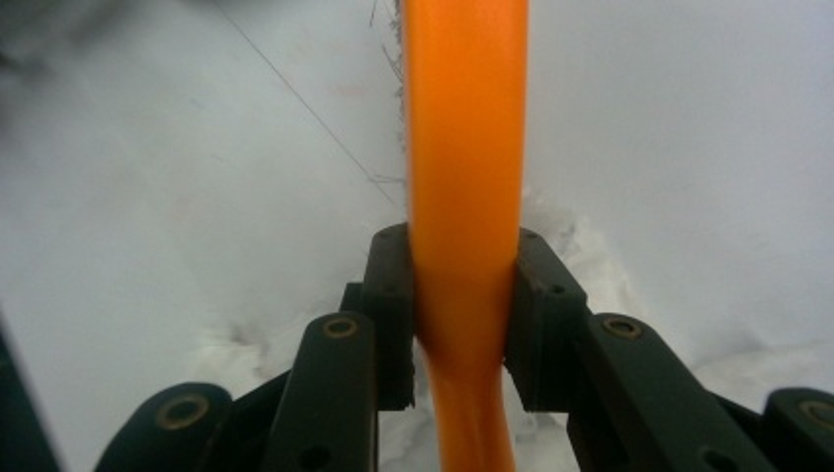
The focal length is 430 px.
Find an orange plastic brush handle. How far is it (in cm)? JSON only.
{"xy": [465, 34], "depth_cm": 7.5}
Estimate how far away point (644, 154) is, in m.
0.163
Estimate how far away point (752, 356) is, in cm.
14.2
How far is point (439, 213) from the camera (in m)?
0.083
